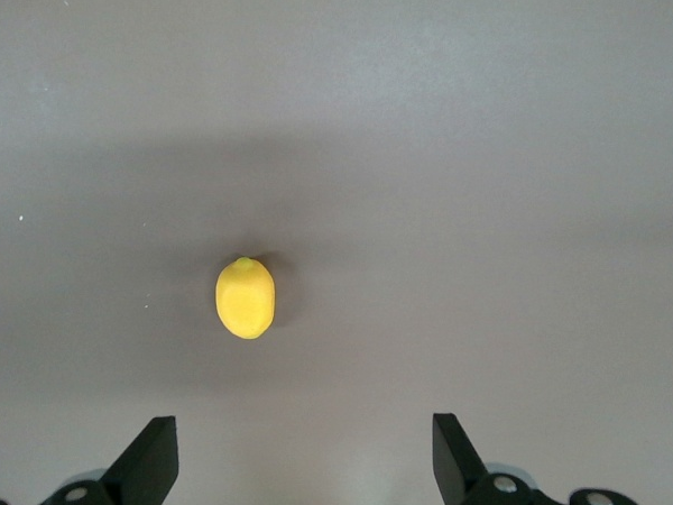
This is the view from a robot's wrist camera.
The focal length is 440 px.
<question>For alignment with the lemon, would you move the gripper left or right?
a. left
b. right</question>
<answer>a</answer>
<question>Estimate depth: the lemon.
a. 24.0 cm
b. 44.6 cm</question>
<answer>b</answer>
